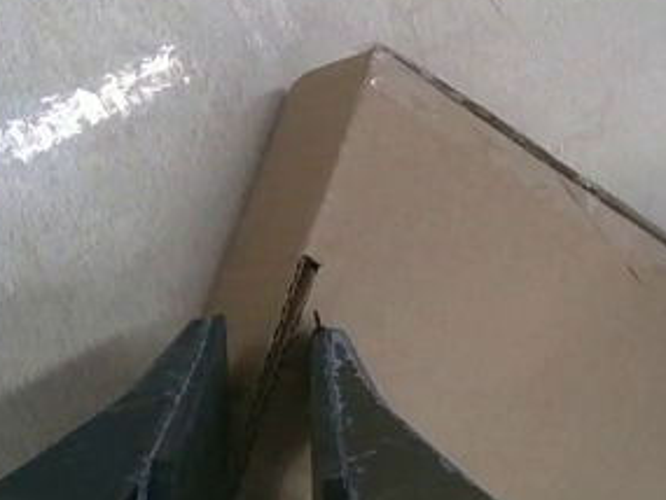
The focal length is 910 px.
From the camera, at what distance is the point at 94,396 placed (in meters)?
0.164

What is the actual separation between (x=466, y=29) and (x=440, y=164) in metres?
0.066

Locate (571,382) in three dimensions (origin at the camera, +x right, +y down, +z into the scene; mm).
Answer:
(46, 25, 177)

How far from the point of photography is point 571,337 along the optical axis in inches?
6.97

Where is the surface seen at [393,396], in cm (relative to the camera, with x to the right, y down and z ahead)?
(1.0, 2.4, 15.5)

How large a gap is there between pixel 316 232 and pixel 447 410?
0.040 meters

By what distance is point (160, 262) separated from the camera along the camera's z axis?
17.1 centimetres

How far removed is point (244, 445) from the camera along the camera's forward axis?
0.462 ft

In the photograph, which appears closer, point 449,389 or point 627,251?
point 449,389

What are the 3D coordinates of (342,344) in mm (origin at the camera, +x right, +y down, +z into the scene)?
(1, 14, 134)

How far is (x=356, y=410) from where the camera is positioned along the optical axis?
0.347 ft

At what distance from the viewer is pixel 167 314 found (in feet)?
0.563

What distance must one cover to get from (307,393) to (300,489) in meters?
0.015

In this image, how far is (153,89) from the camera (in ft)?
0.564

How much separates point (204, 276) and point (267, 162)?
2.6cm

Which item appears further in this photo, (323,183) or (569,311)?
(569,311)

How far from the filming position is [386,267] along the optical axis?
0.155 m

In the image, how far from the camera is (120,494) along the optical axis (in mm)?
82

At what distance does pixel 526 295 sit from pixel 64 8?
0.101 m
